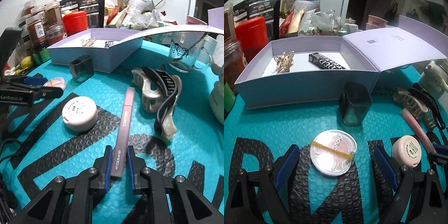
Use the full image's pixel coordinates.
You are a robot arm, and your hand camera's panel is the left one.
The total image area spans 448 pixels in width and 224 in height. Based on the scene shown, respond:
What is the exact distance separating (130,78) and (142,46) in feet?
0.739

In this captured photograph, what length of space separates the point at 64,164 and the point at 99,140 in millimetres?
55

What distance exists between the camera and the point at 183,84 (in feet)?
0.652

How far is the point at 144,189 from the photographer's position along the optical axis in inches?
2.35

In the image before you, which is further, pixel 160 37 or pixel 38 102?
pixel 160 37

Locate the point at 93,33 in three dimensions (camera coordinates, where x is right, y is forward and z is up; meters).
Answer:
(-0.084, 0.378, 0.331)

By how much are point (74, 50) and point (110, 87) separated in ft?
0.432

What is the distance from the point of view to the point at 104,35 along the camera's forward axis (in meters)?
0.366

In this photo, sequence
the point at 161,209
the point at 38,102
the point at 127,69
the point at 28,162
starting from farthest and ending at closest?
the point at 127,69 > the point at 38,102 > the point at 28,162 > the point at 161,209

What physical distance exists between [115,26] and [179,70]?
35.0 centimetres

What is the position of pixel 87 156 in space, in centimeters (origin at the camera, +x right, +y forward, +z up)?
(-3.0, 12.4, -5.3)

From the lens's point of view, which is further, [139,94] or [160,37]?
[160,37]

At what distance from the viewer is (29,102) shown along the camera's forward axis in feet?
0.351

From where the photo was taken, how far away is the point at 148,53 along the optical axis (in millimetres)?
296

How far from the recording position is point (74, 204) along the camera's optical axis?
0.042 meters

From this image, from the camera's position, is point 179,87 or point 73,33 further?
point 73,33

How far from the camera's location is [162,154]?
0.389ft

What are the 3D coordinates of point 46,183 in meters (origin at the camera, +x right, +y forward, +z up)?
(-0.085, 0.100, -0.087)

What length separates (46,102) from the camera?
0.612 feet

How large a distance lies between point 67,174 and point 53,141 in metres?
0.053

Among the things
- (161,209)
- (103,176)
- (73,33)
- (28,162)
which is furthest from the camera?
(73,33)

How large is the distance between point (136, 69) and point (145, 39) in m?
0.391

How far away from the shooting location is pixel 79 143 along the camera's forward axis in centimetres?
13.5
